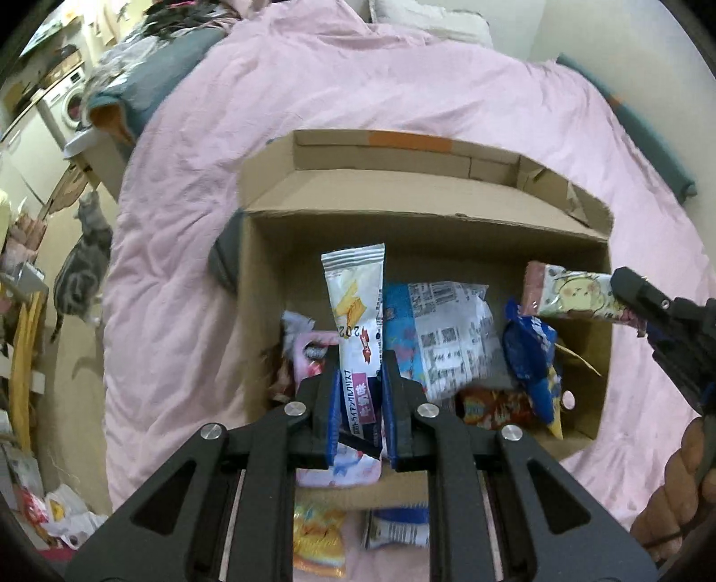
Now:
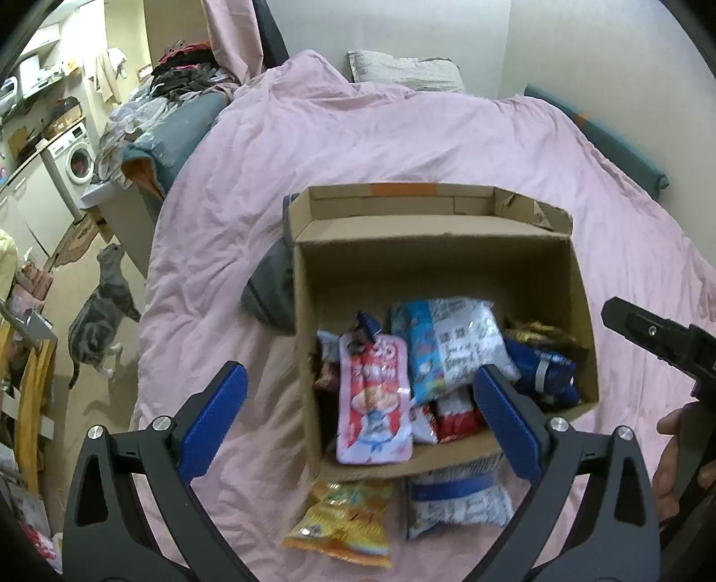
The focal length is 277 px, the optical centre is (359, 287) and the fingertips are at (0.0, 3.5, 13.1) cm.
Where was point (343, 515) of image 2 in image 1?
[296, 530]
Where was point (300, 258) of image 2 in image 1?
[251, 231]
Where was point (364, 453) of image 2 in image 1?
[325, 477]
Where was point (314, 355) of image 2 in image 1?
[273, 350]
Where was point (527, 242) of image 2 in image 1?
[558, 239]
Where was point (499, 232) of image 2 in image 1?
[525, 221]
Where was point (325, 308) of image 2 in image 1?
[298, 282]
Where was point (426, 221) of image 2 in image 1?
[434, 186]
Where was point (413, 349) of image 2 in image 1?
[388, 352]
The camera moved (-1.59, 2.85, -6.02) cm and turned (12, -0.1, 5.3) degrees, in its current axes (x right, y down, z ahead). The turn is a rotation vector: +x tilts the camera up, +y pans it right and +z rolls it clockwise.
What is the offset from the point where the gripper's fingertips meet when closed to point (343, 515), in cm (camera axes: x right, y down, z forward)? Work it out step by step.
In image 1: (296, 530)
Lens distortion: too large to triangulate
Depth by eye ≈ 16.3 cm
Right of the camera ≈ -1.3 cm
Down from the camera ≈ 18.0 cm
Offset = (right, down, depth) - fingertips = (-1.3, 18.0, 16.3) - (0.0, 3.5, 13.1) = (-1.3, 14.5, 3.2) cm
Would closing now pinch that exact spot? no
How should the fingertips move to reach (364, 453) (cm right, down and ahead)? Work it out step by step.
In image 1: (325, 477)
Lens distortion: too large to triangulate
Depth by eye ≈ 18.2 cm
Right of the camera ≈ 0.4 cm
Down from the camera ≈ 12.6 cm
Offset = (right, down, depth) - fingertips = (0.4, 12.6, 18.2) - (0.0, 3.5, 13.1) = (0.4, 9.1, 5.1) cm
Would closing now pinch that exact spot? no
